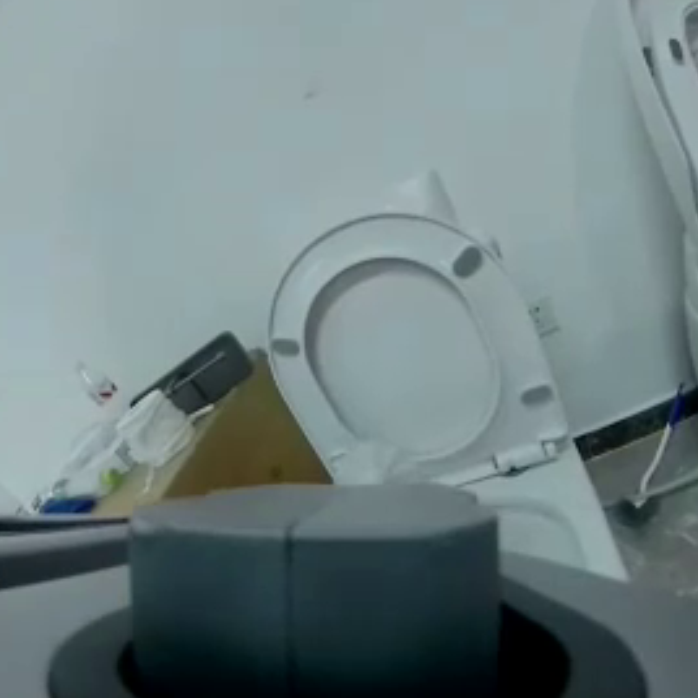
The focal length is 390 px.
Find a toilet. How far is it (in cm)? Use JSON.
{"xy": [407, 358], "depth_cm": 52.1}
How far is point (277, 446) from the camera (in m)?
0.79
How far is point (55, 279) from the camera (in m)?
0.85
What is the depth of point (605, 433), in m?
0.87
